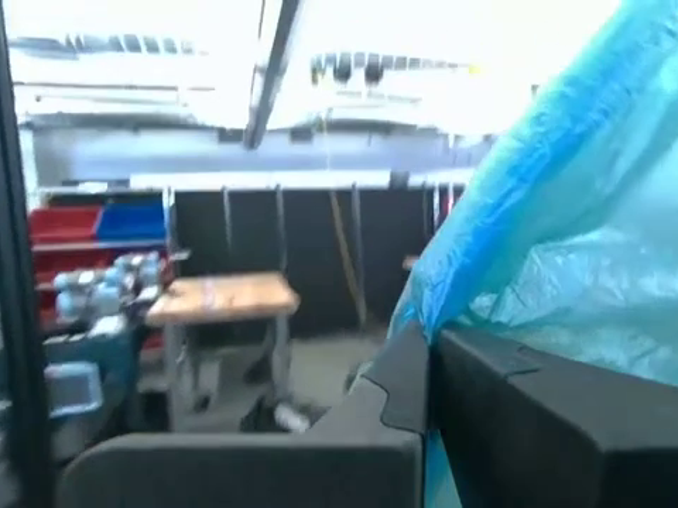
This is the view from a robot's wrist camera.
Which of pixel x=245, y=281 or pixel x=331, y=100 is the shorter distance from the camera? Tell me briefly. Pixel x=245, y=281 is the nearer one.
Pixel x=136, y=129 farther than pixel x=574, y=243 by in metres? Tell me briefly. 4.45 m farther.
Work out how far pixel x=133, y=312 is from the camera's viewpoint. Report lengths in metres. Tell me briefly. Roughly 2.59 m.
what is distance of pixel x=143, y=220 to the camera
Report lengths in metres. Tell me briefly. 4.04 m from the camera.
How far does pixel x=33, y=431 lie from the point of view of this shot in metres? Tell me briefly. 0.61 m or so.
